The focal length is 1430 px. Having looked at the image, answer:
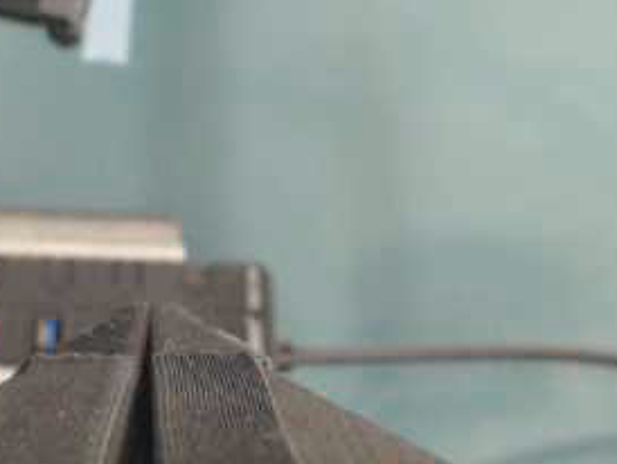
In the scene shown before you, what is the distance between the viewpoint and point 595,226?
1.778 feet

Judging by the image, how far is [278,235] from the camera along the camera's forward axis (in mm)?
518

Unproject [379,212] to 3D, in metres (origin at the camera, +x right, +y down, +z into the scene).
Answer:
(0.026, -0.007, 0.533)

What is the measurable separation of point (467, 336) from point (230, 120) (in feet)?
0.443

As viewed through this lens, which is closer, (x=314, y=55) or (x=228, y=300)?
(x=228, y=300)

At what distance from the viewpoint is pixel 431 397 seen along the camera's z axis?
46.9cm

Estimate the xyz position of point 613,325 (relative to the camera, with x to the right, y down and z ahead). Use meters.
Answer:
(0.105, 0.032, 0.505)

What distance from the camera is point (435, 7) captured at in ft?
2.078

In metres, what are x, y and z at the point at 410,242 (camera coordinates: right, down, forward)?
(0.037, 0.004, 0.524)

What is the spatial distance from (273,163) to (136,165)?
2.06 inches

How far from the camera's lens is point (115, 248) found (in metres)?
0.427

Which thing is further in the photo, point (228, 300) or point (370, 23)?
point (370, 23)

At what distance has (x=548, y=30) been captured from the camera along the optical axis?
631mm

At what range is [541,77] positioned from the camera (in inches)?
23.82

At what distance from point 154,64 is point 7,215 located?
15.9 cm

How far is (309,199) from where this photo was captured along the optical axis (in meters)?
0.534

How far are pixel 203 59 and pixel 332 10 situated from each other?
0.068m

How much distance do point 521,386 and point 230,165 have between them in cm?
14.1

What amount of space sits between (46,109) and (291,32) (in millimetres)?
115

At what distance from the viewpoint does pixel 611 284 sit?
520 millimetres
